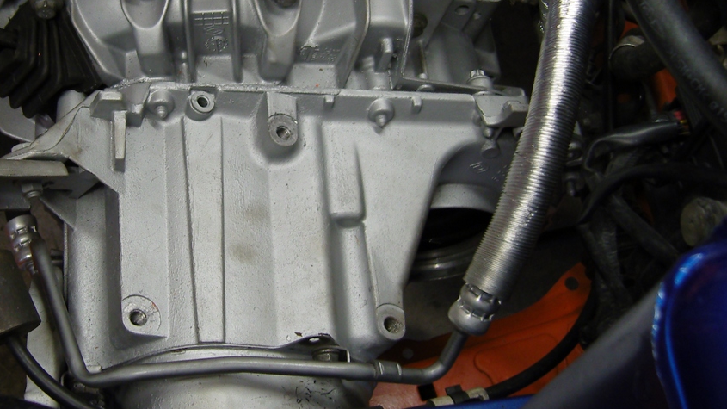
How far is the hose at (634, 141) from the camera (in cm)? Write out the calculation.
Opposite edges: (583, 163), (688, 128)
True span ≈ 8.7 cm
Span in pixels = sqrt((688 - 583)^2 + (163 - 128)^2) = 111 px
Focal length ≈ 1080 px
Depth = focal length * true span / span in pixels = 1080 * 8.7 / 111 = 84.6 cm
